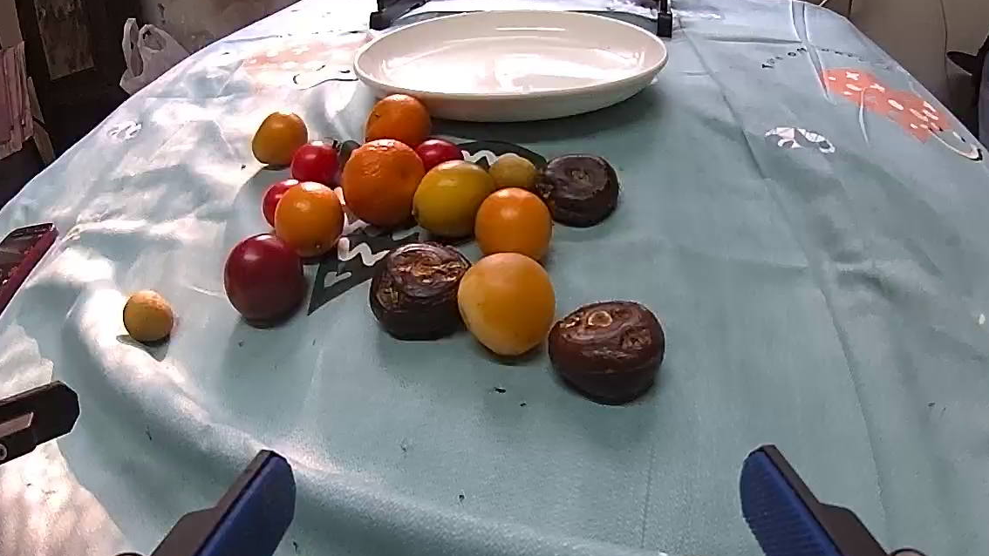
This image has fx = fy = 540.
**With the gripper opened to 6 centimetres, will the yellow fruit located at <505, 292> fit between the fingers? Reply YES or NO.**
YES.

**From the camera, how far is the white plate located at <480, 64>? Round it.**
Around 45 centimetres.

